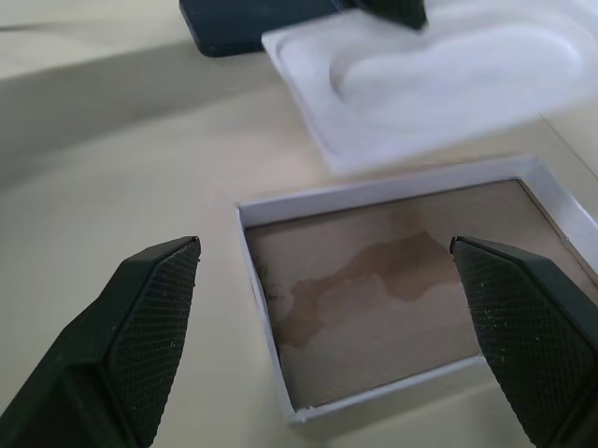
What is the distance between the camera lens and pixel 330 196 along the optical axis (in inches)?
7.82

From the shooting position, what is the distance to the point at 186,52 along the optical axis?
0.284 m

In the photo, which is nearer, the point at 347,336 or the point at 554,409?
the point at 554,409

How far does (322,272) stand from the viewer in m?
0.186

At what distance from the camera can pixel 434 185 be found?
21.5 centimetres

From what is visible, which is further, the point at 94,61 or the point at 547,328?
the point at 94,61

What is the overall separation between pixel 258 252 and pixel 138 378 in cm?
12.4

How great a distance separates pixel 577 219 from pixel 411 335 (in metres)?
0.123

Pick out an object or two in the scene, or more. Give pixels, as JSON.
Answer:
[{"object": "phone", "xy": [245, 20]}]

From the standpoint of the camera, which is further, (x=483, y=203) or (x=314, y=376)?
(x=483, y=203)

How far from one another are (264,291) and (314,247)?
0.037m

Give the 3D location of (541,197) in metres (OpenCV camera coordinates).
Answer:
(0.152, -0.016, 0.225)

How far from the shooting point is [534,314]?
0.068 metres

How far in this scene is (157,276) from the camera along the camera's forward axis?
73 mm

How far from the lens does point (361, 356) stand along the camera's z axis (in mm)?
162

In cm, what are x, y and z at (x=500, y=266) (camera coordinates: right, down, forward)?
(4.4, 0.9, 7.9)

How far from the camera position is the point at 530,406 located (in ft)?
0.228

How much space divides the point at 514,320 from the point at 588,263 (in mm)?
172
